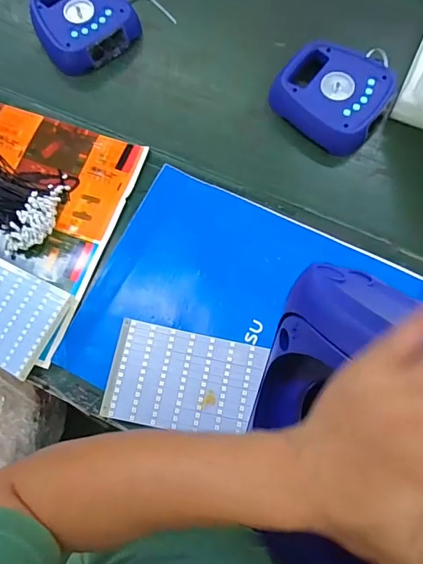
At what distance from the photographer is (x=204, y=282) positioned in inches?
23.47

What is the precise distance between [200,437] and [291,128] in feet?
1.861

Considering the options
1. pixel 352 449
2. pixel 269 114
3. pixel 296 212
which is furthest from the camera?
pixel 269 114

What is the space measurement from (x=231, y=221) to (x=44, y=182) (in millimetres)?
297

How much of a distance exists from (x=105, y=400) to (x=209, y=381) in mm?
216

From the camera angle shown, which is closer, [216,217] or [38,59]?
[216,217]

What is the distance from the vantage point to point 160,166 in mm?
644

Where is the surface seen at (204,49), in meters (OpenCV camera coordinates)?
(-0.012, -0.389, 0.702)

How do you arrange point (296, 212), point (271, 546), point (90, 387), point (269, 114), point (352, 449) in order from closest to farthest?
1. point (352, 449)
2. point (271, 546)
3. point (90, 387)
4. point (296, 212)
5. point (269, 114)

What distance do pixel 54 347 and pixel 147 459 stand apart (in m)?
0.356

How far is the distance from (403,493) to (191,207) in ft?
1.602

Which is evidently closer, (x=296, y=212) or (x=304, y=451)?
(x=304, y=451)

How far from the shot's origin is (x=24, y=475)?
0.278m

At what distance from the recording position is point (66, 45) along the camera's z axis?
2.197 ft

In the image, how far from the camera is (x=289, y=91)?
0.645 meters

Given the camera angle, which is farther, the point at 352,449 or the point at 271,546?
the point at 271,546

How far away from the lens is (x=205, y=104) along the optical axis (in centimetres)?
69.7

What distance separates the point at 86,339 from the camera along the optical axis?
1.881 feet

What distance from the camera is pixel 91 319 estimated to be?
0.580 metres

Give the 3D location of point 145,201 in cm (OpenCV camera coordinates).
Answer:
(-9.9, -12.1, 62.6)

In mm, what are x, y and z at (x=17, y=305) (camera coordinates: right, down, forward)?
(-278, 34, 588)

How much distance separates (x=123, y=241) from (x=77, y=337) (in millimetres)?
153

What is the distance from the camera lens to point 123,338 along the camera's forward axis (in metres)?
0.562
